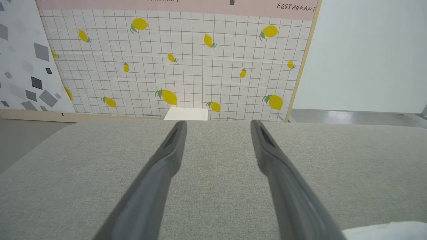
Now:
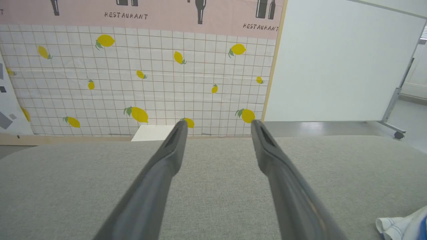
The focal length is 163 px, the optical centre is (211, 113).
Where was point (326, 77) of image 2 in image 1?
[364, 63]
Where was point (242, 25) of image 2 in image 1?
[275, 5]
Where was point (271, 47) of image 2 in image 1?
[306, 29]
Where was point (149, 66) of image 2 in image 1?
[180, 50]
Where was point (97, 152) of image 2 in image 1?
[142, 127]
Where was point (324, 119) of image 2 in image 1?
[356, 108]
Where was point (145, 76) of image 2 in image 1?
[176, 60]
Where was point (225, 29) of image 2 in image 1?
[258, 9]
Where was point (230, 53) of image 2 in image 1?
[261, 35]
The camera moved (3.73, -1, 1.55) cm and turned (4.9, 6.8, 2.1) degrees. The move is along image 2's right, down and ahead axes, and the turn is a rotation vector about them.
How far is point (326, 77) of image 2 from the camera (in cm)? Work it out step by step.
Same point in image 1: (364, 63)
Lens distortion: too large to triangulate
Depth ≈ 108.5 cm
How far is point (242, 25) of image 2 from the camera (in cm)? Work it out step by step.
Same point in image 1: (275, 5)
Lens distortion: small
Corrected for the turn = (275, 5) rotated by (-4.9, -6.8, -2.1) degrees = (248, 26)
Disparity in x = 248 − 242 = 6 px, too small to triangulate
Depth ≈ 73.4 cm
